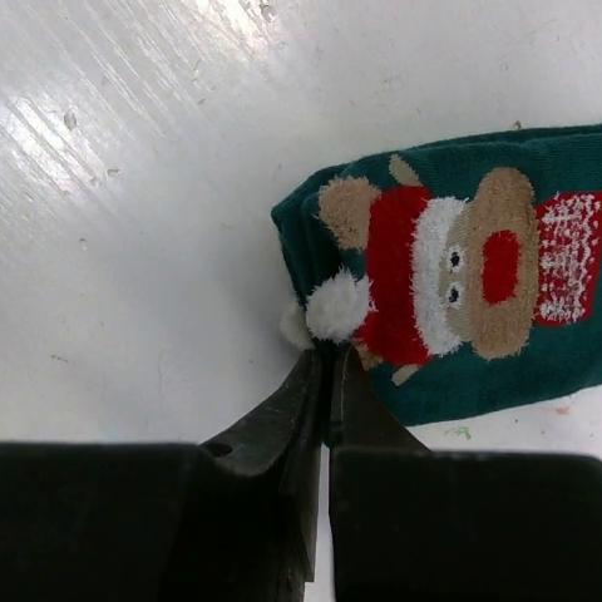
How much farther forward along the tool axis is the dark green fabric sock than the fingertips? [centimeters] Approximately 1.8 centimetres
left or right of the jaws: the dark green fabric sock Right
